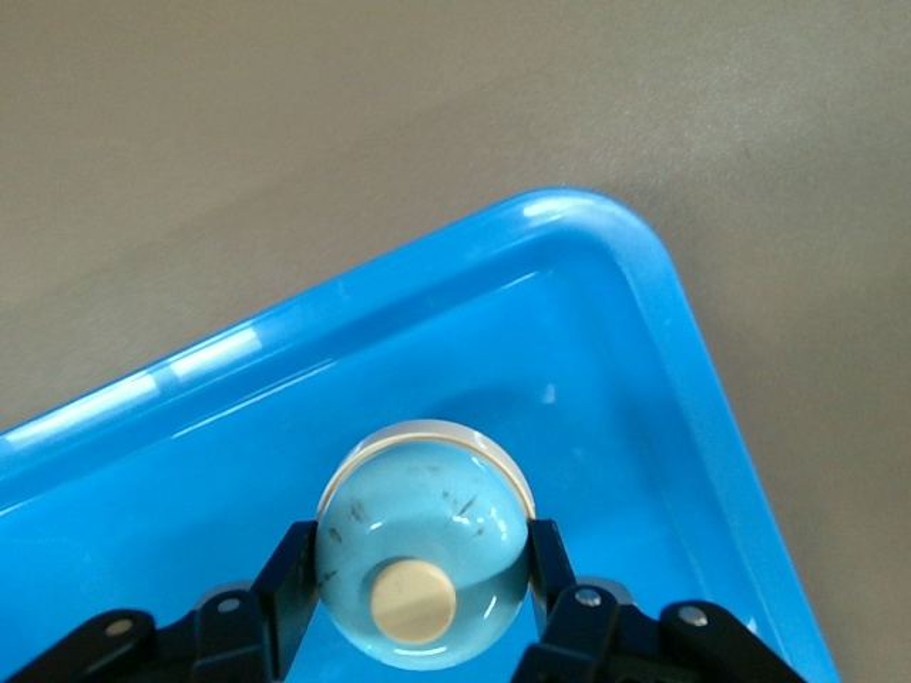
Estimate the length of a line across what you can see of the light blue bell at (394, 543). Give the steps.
Real size ≈ 5.3 cm
Edge pixels: (317, 541), (527, 549)
Size in the image = √((527 - 317)² + (549 - 541)²) = 210 px
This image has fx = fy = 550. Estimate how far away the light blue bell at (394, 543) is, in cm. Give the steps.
Distance from the camera = focal length × real size / size in the image = 550 × 5.3 / 210 = 13.9 cm
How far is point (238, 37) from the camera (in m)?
0.186
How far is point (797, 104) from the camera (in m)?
0.184
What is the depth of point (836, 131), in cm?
18.4
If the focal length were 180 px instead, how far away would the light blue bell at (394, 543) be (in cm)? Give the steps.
Distance from the camera = focal length × real size / size in the image = 180 × 5.3 / 210 = 4.5 cm
